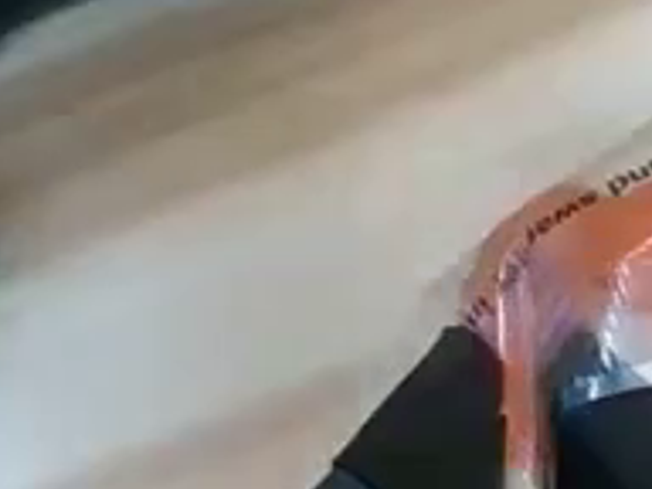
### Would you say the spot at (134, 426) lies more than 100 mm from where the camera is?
yep

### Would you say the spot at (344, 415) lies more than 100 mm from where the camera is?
yep

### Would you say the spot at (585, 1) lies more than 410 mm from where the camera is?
nope

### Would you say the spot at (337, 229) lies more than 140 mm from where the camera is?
yep

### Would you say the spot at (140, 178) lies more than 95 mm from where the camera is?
yep

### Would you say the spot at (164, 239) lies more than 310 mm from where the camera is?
nope

